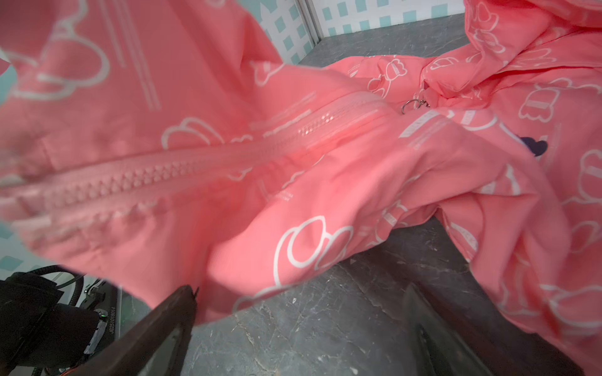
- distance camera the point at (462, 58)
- Roughly 24.6 centimetres from the viewpoint.
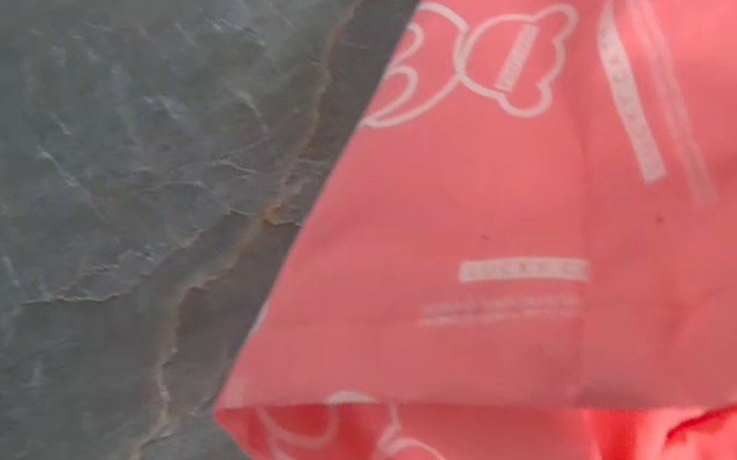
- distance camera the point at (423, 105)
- Roughly 16.9 centimetres from the viewpoint.
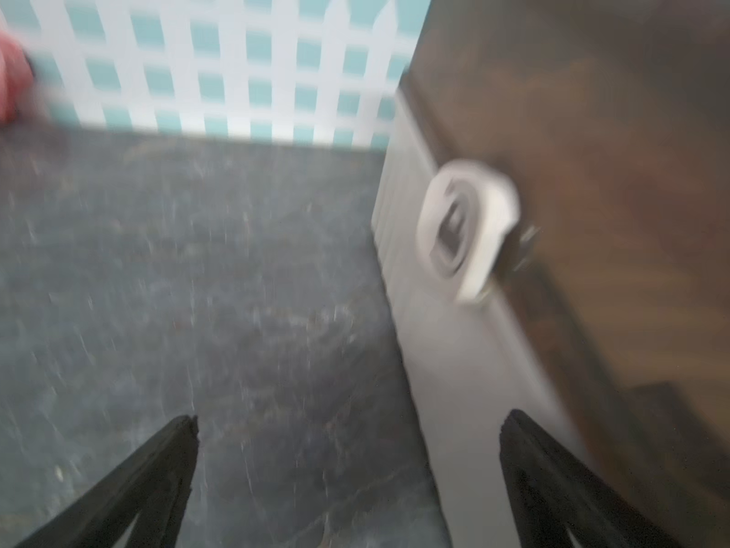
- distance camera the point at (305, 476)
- Roughly 18.2 centimetres from the viewpoint.
